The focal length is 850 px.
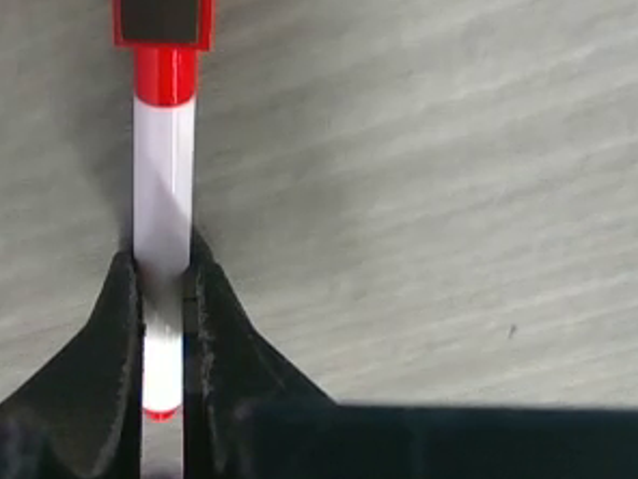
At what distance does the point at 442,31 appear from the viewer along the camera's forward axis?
123 millimetres

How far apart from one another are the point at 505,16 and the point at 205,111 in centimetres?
4.6

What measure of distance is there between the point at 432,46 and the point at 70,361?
6.8cm

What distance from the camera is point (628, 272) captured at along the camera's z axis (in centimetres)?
15.5

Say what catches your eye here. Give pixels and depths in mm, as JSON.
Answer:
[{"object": "red-capped white pen", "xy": [162, 154], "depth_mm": 122}]

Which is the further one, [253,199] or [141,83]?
[253,199]

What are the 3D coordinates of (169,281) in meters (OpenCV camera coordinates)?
(-0.024, 0.007, 0.137)

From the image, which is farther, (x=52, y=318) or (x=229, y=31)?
(x=52, y=318)

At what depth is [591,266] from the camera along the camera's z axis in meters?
0.15

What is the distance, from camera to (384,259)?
0.15 m

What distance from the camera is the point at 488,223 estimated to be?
14.6cm

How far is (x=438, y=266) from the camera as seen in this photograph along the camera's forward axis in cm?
15.2

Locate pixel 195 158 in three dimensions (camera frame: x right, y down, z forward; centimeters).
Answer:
(-2.0, -1.3, 13.4)

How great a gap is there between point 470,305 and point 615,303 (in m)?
0.03

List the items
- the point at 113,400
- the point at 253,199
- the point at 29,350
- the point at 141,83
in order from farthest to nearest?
the point at 29,350
the point at 253,199
the point at 141,83
the point at 113,400

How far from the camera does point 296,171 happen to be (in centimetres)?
13.7

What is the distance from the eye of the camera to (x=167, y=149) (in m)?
0.12

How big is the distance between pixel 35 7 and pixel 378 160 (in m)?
0.06
